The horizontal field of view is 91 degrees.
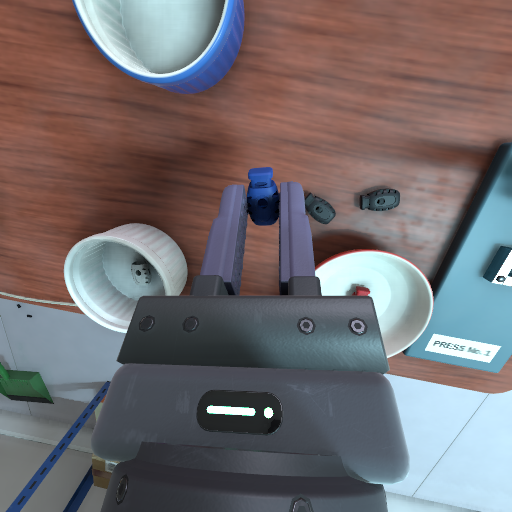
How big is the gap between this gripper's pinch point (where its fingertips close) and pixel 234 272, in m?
0.050

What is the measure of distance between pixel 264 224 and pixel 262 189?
2.0 centimetres

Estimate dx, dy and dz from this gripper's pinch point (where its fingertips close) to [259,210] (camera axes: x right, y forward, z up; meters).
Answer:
(-0.002, -0.002, -0.008)

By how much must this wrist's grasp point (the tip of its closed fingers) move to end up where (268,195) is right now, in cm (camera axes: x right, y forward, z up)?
(0.2, -0.9, -0.2)

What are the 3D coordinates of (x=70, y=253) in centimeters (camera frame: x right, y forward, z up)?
(-14.3, 19.4, 0.2)

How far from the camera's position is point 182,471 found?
4.4cm

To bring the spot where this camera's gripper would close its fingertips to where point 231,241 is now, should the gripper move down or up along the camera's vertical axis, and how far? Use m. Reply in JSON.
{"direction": "down", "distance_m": 0.024}

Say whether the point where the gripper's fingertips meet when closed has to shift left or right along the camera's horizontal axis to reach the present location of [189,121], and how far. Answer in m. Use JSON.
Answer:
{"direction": "left", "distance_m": 0.055}

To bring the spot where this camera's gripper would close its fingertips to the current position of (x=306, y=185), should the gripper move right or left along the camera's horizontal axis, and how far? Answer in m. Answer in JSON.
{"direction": "right", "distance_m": 0.037}

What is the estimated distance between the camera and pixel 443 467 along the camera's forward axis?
1.145m

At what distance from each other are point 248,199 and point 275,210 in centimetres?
1.4

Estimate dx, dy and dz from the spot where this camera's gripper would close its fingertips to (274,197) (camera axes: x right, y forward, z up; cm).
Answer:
(0.5, -0.8, -0.2)

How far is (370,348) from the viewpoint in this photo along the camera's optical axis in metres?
0.061

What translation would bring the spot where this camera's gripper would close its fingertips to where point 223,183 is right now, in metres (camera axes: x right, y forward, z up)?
(-0.031, 0.081, 0.030)

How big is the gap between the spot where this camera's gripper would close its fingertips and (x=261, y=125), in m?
0.091

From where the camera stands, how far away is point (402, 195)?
19.6 centimetres

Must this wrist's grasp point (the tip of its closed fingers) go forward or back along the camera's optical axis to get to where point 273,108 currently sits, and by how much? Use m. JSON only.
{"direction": "forward", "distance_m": 0.056}

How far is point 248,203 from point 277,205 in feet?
0.048

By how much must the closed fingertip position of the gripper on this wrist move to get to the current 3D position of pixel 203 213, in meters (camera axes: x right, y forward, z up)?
(-0.050, 0.092, 0.007)

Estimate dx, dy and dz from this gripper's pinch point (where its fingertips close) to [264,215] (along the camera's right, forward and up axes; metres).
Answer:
(0.001, -0.001, -0.010)
